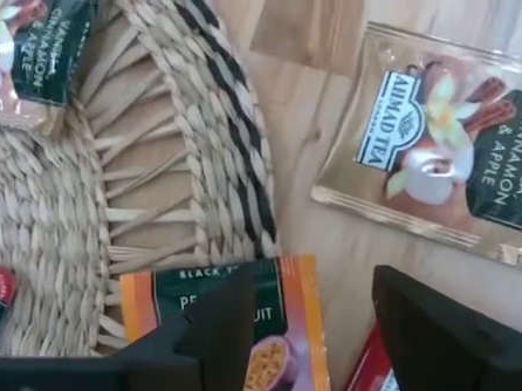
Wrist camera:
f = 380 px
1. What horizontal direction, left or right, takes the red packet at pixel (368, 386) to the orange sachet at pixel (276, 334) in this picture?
left
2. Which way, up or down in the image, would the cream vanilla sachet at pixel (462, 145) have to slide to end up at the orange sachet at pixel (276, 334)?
down
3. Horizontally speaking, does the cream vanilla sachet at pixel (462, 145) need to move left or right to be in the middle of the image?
left
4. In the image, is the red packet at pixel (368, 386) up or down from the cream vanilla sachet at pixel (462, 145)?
down
